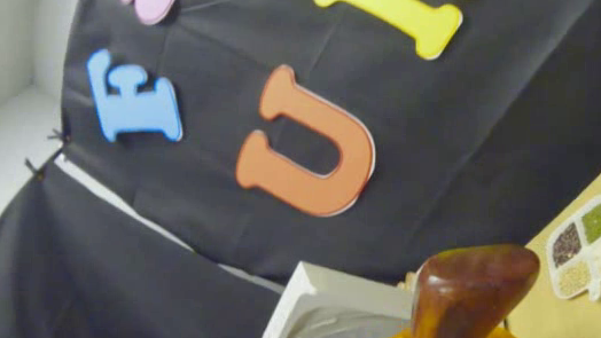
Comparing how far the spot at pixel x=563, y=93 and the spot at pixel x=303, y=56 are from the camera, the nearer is the spot at pixel x=563, y=93.
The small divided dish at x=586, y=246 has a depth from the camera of 42.5 centimetres.
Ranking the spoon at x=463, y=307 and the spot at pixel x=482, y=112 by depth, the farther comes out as the spot at pixel x=482, y=112.
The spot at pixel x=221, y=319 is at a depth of 83.3 centimetres.
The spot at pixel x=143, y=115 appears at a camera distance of 91.2 centimetres.
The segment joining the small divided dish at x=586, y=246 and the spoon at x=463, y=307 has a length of 53.7 centimetres.
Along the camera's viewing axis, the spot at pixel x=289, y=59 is 72.3 centimetres out.
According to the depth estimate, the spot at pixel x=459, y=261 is 7.7 centimetres from the camera.
